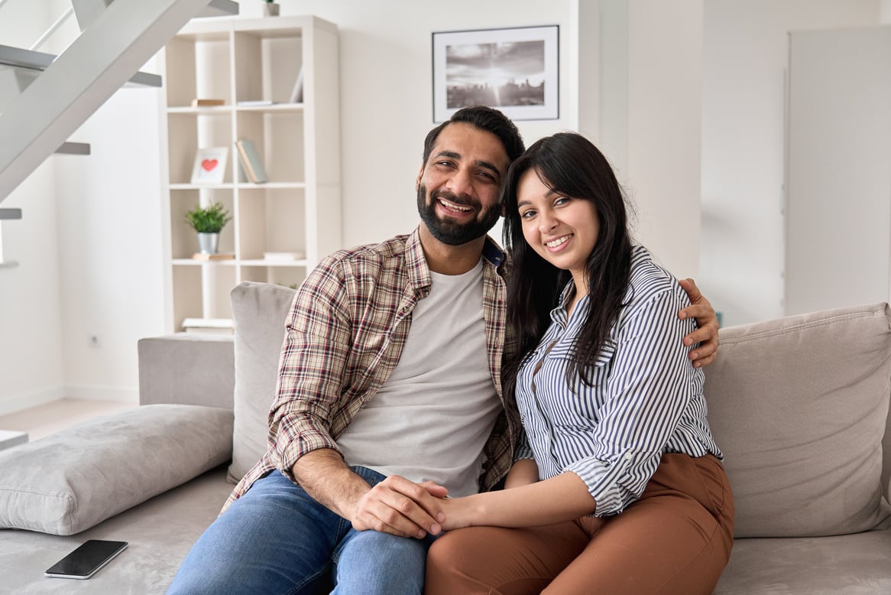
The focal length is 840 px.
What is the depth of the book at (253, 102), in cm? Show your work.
Endpoints: (237, 104), (274, 102)
Actual size: about 19.2 cm
Size in pixels = sqrt((274 - 237)^2 + (104 - 102)^2) = 37 px
Distance = focal length * actual size / size in pixels = 840 * 19.2 / 37 = 435.9 cm
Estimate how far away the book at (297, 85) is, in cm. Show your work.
Endpoints: (301, 67), (292, 103)
Actual size: about 19.2 cm
Size in pixels = sqrt((301 - 292)^2 + (103 - 67)^2) = 37 px
Distance = focal length * actual size / size in pixels = 840 * 19.2 / 37 = 435.9 cm
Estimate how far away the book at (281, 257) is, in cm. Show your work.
Endpoints: (263, 256), (304, 256)
Actual size: about 21.7 cm
Size in pixels = 304 - 263 = 41 px
Distance = focal length * actual size / size in pixels = 840 * 21.7 / 41 = 444.6 cm
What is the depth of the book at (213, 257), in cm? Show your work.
Endpoints: (192, 256), (234, 258)
Actual size: about 22.5 cm
Size in pixels = sqrt((234 - 192)^2 + (258 - 256)^2) = 42 px
Distance = focal length * actual size / size in pixels = 840 * 22.5 / 42 = 450.0 cm
